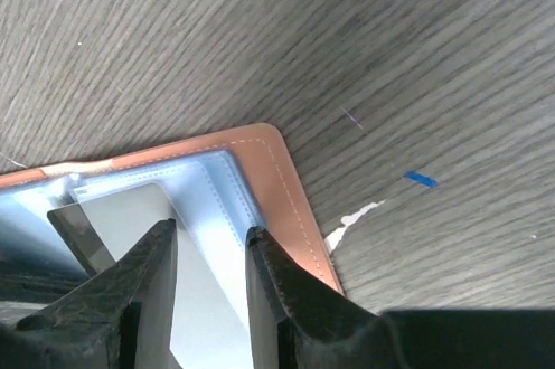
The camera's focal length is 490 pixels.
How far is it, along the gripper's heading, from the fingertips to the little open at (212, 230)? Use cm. 0.8 centimeters.
